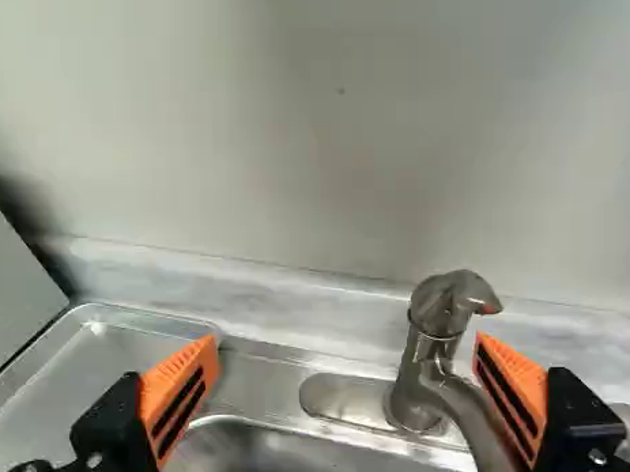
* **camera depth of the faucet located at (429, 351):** 24.8 centimeters
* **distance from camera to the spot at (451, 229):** 31.8 centimeters
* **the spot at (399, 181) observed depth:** 30.7 centimeters
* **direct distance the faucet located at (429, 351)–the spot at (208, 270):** 29.5 centimeters
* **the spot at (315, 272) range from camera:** 40.0 centimeters
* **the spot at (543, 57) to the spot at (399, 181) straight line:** 13.7 centimeters
